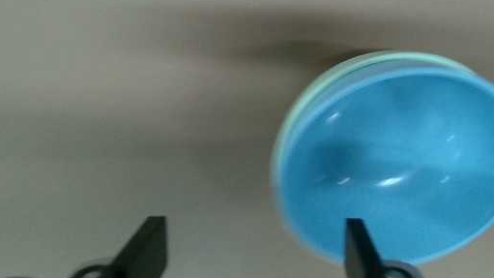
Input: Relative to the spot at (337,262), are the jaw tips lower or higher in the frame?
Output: higher
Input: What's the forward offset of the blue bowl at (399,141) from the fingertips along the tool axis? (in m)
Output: 0.092 m
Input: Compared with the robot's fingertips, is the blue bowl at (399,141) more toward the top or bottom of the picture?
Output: top
